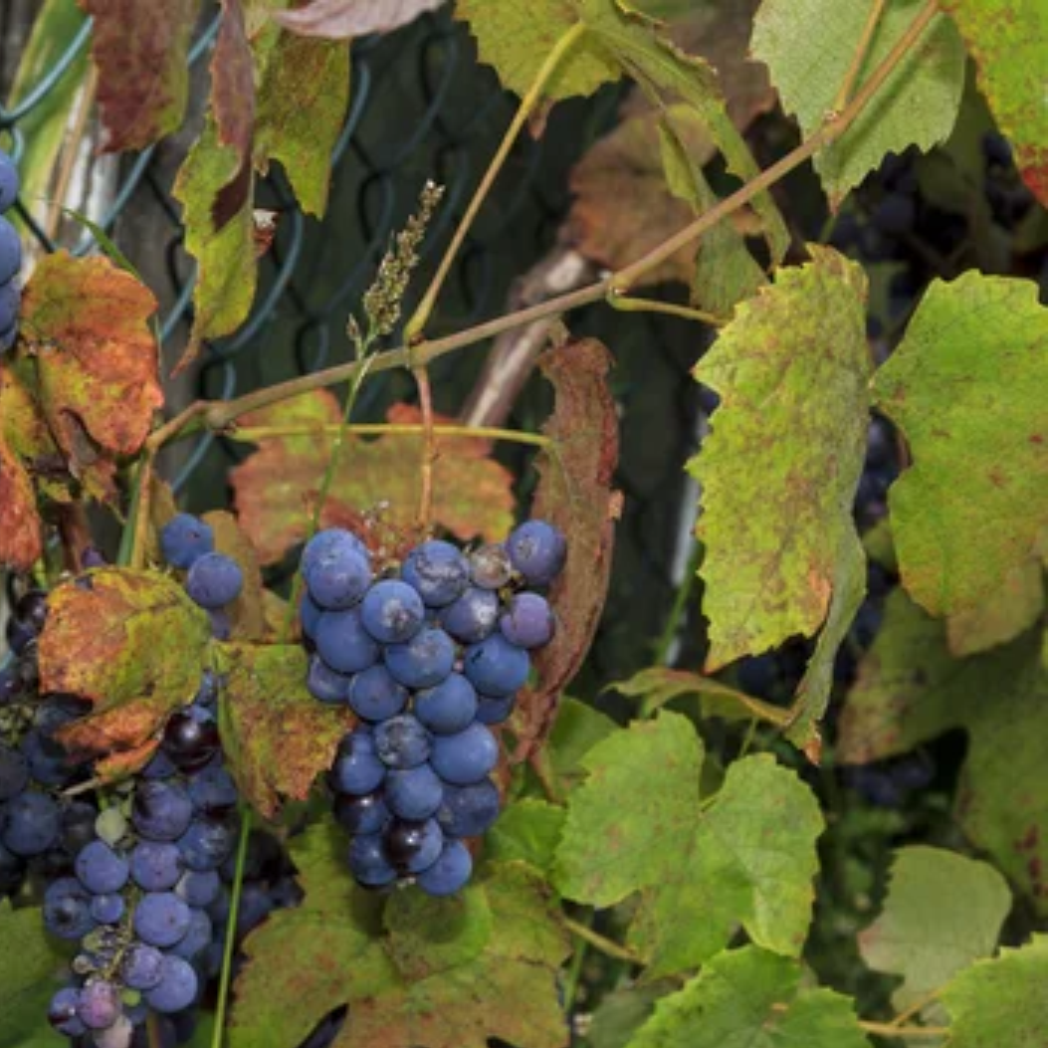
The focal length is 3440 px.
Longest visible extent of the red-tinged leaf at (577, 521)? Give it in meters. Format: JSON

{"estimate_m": 0.106}

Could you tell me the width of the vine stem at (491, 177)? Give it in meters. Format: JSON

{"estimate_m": 0.003}

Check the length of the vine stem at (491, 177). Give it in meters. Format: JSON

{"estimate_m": 0.089}

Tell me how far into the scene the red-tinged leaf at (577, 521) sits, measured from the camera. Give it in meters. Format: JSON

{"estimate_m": 0.870}

